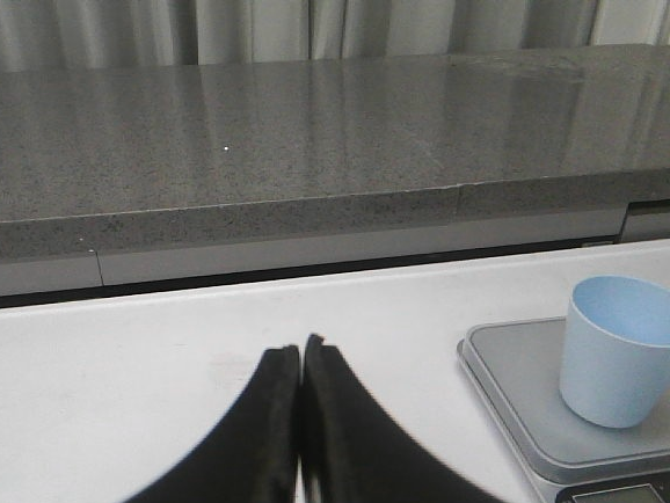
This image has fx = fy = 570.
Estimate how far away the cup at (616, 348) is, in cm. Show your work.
Real size ~ 10.5 cm
Edge pixels: (611, 428), (622, 275)
Size in the image = sqrt((622 - 611)**2 + (428 - 275)**2) = 153 px
Distance = focal length * real size / size in the image = 570 * 10.5 / 153 = 39.1 cm
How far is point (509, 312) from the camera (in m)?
0.565
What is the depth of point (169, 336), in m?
0.537
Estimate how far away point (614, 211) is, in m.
0.660
